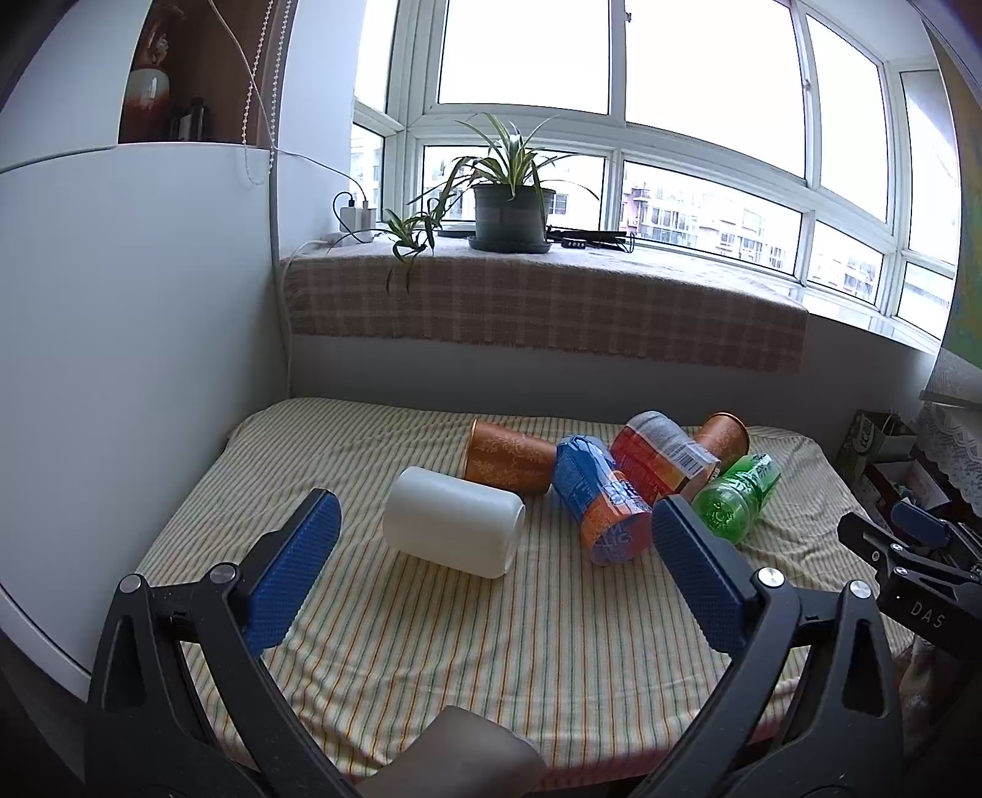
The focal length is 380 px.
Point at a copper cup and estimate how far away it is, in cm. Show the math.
Pixel: (502, 458)
Edge pixels: (466, 448), (552, 471)
Span in pixels = sqrt((552 - 466)^2 + (471 - 448)^2) = 89 px
Real span: about 8.4 cm
Depth = focal length * real span / span in pixels = 380 * 8.4 / 89 = 35.9 cm
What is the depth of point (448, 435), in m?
0.460
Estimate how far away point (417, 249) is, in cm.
49.5
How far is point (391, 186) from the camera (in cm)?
109.2
